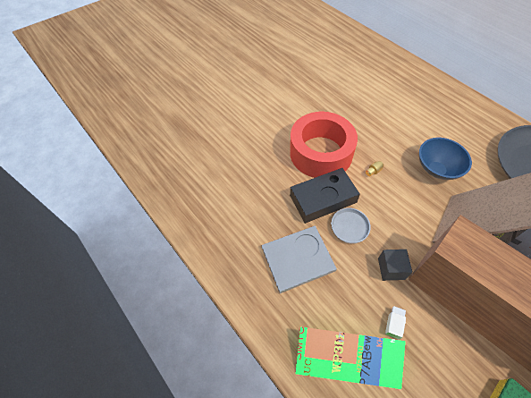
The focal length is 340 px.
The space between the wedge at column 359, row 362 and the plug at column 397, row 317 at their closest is 0.006 m.
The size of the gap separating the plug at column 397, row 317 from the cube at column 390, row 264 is 0.039 m.
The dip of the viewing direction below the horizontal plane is 59 deg.
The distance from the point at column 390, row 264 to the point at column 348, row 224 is 0.095 m.
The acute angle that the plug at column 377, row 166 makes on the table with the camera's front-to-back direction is 56 deg.
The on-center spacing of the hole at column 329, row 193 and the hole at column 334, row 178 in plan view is 0.031 m.
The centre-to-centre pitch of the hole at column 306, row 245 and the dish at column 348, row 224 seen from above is 0.078 m.
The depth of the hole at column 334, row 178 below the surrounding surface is 0.010 m.
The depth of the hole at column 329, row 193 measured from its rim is 0.003 m.
